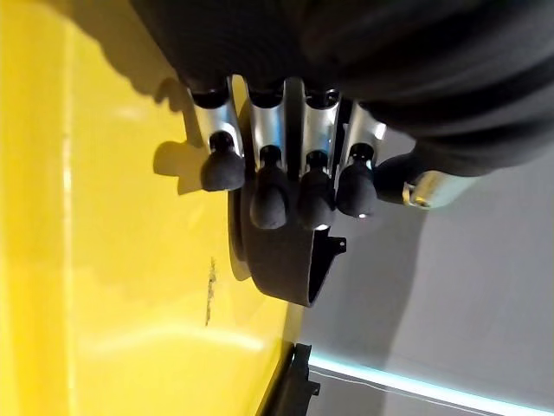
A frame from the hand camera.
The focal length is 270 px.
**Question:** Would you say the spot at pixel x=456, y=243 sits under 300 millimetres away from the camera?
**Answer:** No.

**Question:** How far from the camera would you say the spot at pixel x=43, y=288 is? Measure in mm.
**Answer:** 70

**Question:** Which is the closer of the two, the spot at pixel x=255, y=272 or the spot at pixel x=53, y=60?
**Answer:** spot at pixel x=53, y=60

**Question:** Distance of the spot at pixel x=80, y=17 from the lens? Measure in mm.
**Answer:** 63

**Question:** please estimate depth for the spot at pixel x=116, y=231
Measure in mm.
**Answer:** 85

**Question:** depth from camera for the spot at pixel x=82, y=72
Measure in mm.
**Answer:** 66

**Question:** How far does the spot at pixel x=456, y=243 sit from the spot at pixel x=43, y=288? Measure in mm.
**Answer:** 747

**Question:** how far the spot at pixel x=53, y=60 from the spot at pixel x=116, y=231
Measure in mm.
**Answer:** 46

